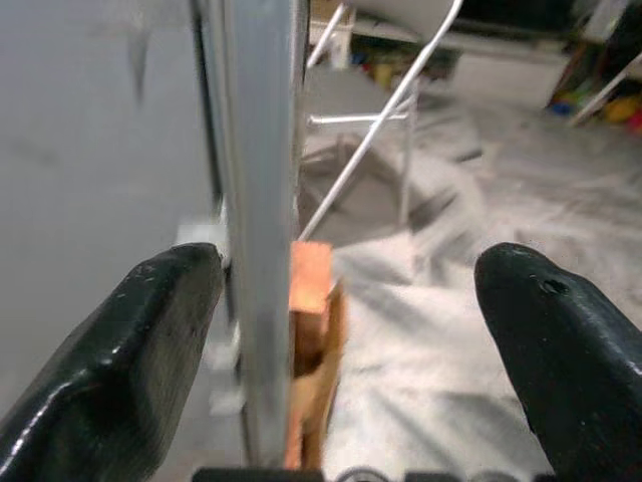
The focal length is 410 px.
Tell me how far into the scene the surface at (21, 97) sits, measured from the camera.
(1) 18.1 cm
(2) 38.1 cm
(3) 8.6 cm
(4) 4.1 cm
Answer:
(1) 18.1 cm
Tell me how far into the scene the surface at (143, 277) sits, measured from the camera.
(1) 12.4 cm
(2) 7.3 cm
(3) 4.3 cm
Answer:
(2) 7.3 cm
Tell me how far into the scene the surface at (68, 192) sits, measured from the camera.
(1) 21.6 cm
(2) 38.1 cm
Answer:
(1) 21.6 cm
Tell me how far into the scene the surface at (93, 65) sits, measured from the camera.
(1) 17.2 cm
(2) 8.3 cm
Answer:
(1) 17.2 cm
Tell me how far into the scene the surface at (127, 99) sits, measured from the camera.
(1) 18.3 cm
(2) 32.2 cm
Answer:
(1) 18.3 cm
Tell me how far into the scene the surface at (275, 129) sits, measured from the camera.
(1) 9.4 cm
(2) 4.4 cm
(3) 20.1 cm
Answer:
(3) 20.1 cm
